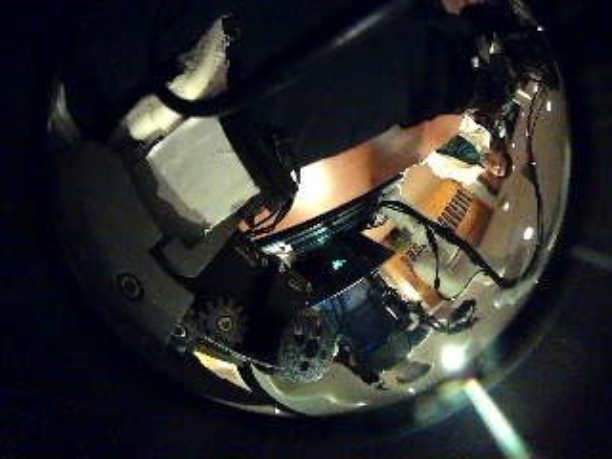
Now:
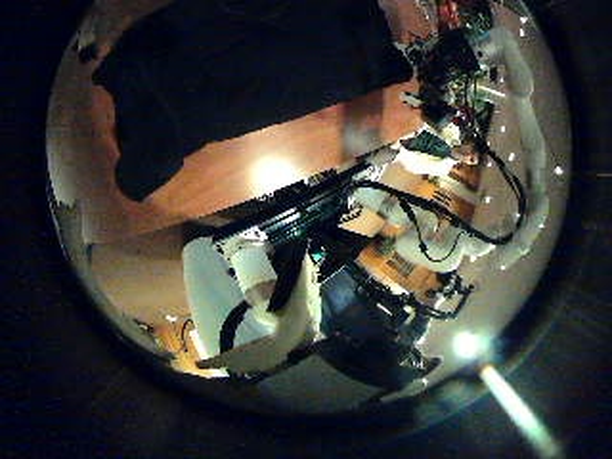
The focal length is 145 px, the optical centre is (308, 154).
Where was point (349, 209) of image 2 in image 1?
[373, 220]
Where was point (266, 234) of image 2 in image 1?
[291, 246]
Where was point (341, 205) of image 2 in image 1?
[366, 216]
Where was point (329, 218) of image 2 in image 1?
[353, 228]
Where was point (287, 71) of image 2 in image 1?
[332, 105]
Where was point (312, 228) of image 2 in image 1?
[335, 238]
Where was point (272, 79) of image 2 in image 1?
[312, 118]
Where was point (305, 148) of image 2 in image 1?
[341, 180]
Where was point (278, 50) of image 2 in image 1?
[320, 77]
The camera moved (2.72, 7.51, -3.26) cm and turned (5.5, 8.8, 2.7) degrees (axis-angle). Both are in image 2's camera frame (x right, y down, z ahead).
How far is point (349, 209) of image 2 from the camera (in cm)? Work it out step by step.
In image 1: (373, 220)
Lens distortion: too large to triangulate
Estimated depth ~ 55.6 cm
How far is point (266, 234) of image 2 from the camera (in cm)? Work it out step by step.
In image 1: (291, 246)
Lens distortion: too large to triangulate
Estimated depth ~ 35.9 cm
